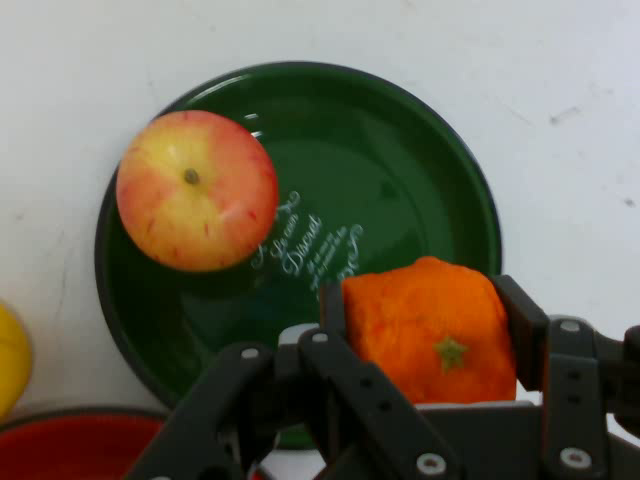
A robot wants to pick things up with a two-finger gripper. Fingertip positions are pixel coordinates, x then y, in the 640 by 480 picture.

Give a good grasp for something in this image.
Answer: [[122, 237], [278, 160]]

